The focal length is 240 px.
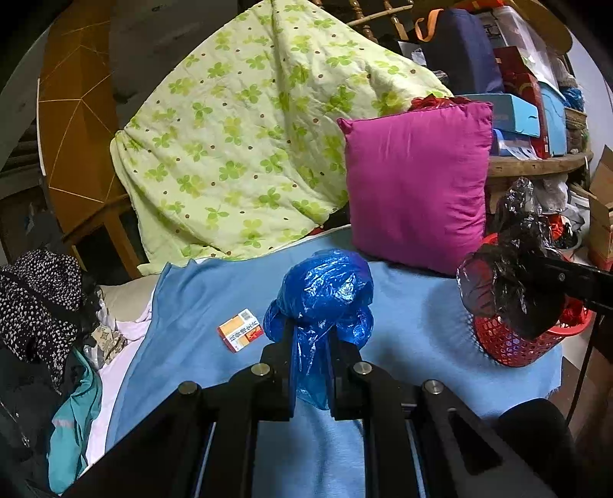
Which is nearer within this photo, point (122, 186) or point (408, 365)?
point (408, 365)

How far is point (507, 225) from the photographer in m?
0.127

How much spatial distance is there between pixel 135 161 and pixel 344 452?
4.223ft

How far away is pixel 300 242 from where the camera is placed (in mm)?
883

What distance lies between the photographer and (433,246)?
0.428 m

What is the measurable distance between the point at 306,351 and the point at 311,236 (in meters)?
0.849

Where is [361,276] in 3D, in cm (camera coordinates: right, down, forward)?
(2.8, 0.7, 11.8)

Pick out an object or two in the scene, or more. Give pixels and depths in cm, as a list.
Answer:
- blue sheet [417,306]: 42.3 cm

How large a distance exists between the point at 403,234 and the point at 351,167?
0.680 ft

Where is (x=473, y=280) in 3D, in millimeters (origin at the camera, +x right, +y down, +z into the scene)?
(127, 13, 147)

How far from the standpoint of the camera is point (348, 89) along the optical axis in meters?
0.604

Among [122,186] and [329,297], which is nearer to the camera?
[329,297]

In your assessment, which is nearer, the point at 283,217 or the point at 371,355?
the point at 371,355

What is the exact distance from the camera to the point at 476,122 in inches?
10.96

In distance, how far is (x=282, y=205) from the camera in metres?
0.982

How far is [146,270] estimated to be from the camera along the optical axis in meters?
0.837

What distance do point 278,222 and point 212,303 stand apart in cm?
45.3

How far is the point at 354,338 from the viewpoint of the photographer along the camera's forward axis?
12.1cm
